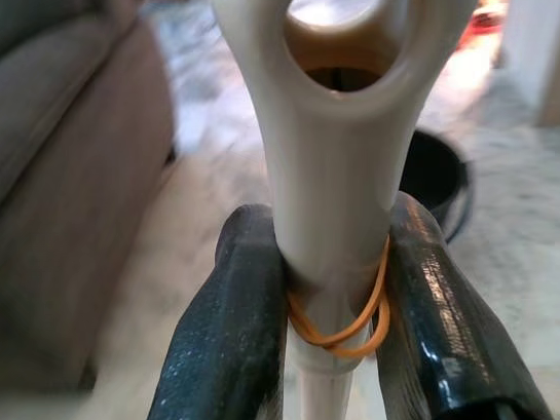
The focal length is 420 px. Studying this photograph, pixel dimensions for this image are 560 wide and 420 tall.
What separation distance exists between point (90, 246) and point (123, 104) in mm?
336

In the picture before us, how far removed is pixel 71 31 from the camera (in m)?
0.895

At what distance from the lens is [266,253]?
71 millimetres

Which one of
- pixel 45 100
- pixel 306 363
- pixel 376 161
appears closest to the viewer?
pixel 376 161

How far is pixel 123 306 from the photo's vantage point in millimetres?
1025

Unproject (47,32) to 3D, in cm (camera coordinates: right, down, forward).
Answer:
(-49.3, -37.8, 89.5)

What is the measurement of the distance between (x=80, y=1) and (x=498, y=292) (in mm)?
1111

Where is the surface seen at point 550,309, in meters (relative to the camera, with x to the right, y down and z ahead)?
(0.554, 0.204, 0.839)

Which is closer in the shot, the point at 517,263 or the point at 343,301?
the point at 343,301

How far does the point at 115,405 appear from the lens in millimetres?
867

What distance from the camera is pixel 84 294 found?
0.830 metres

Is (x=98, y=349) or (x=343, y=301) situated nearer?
(x=343, y=301)

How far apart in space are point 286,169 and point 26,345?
908 millimetres

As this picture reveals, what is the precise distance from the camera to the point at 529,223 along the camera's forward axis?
38.90 inches

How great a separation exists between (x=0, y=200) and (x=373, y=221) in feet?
2.393

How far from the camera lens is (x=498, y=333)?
0.062m

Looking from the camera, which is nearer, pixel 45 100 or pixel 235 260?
pixel 235 260

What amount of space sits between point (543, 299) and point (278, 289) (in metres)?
0.976

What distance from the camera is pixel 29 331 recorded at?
791 millimetres

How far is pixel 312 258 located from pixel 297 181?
15 millimetres

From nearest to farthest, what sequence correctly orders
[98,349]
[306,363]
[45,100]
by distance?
[306,363]
[45,100]
[98,349]

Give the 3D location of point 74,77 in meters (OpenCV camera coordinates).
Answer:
(-0.408, -0.264, 0.839)

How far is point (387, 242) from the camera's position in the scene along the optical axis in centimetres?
7.7
